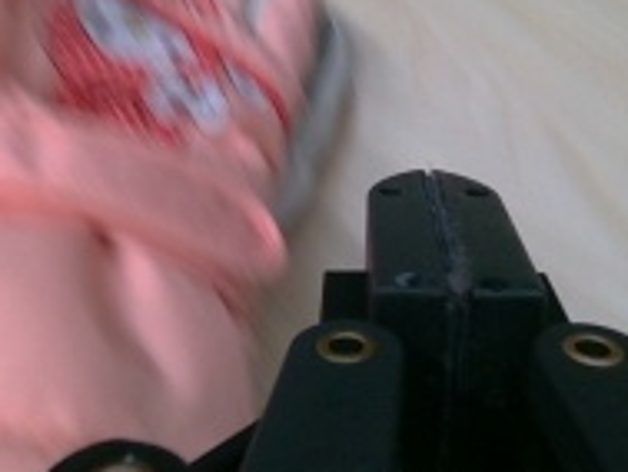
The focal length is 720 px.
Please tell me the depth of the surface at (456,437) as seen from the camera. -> 7.9 centimeters
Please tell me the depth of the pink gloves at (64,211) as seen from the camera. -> 13.1 centimeters
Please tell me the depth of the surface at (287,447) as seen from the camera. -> 5.9 centimeters
